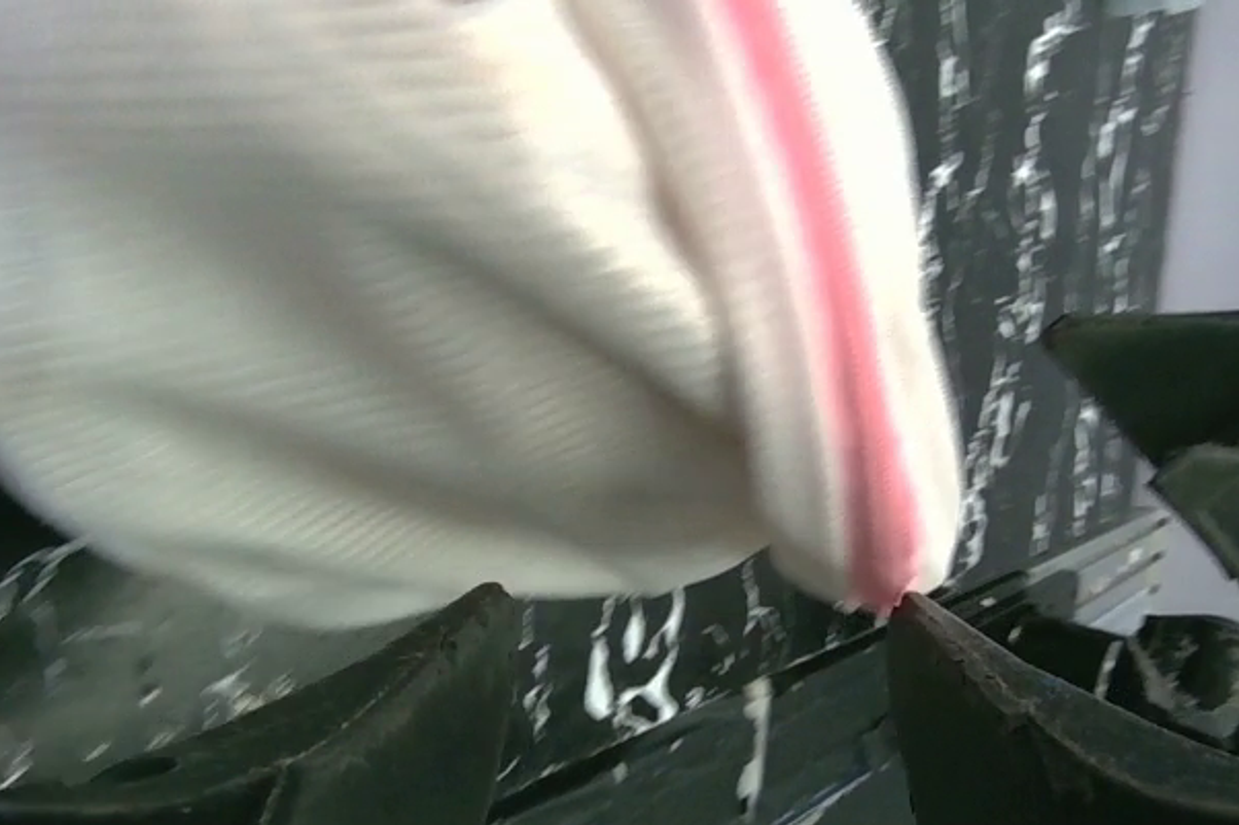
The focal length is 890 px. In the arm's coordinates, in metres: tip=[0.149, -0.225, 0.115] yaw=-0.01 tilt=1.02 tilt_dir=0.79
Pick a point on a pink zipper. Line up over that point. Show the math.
Pink zipper: pixel (883, 519)
Where the gripper would land: (383, 513)
Gap right in the picture ~ 0.010 m
Gap up in the picture ~ 0.018 m
Picture right, in the arm's axes = (cos(yaw), sin(yaw)) = (cos(-0.01), sin(-0.01)) = (1.000, -0.010)
Picture up, in the arm's axes = (-sin(yaw), cos(yaw)) = (0.010, 1.000)
Move = gap right * picture right + gap up * picture up = 0.010 * (1.000, -0.010) + 0.018 * (0.010, 1.000) = (0.010, 0.018) m
Target = tip + move = (0.149, -0.225) + (0.010, 0.018) = (0.159, -0.207) m
Distance to move = sqrt(0.010**2 + 0.018**2) = 0.021 m
Lined up already (within 0.02 m)? 0.021 >= 0.02, so no
